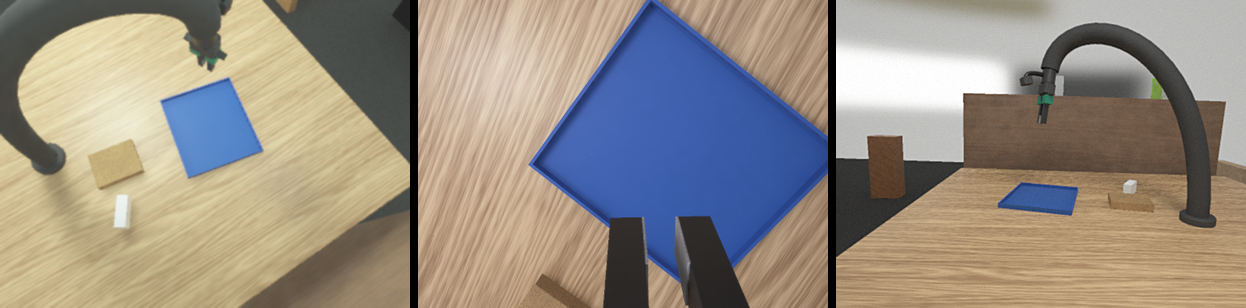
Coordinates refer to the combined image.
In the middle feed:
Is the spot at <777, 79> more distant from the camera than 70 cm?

No.

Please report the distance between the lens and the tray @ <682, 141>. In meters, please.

0.356 m.

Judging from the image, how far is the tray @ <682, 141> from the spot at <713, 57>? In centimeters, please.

9.1 cm.

